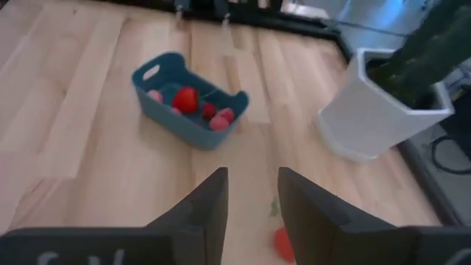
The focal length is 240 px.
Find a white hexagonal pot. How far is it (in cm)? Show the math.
Location: (365, 122)
Endpoints: (352, 56), (400, 141)
Span in pixels = √((400 − 352)² + (141 − 56)²) = 98 px
True span ≈ 14.4 cm
Depth = focal length × true span ÷ span in pixels = 240 × 14.4 ÷ 98 = 35.3 cm
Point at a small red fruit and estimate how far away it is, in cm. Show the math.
Location: (185, 99)
Endpoints: (173, 100), (197, 100)
Span in pixels = 197 − 173 = 24 px
True span ≈ 3.7 cm
Depth = focal length × true span ÷ span in pixels = 240 × 3.7 ÷ 24 = 37.0 cm
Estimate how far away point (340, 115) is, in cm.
36.9
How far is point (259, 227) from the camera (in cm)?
30.0
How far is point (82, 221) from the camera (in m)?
0.257
